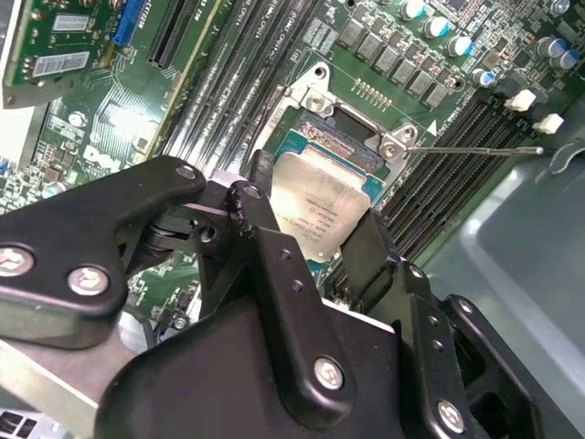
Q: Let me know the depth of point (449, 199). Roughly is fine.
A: Approx. 207 millimetres.
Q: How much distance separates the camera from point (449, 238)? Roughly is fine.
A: Approx. 220 millimetres.
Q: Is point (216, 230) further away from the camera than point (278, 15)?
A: No.
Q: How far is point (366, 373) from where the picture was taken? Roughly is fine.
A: Approx. 75 millimetres.
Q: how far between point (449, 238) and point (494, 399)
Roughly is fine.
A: Approx. 140 millimetres.
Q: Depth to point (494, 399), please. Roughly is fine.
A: Approx. 92 millimetres.
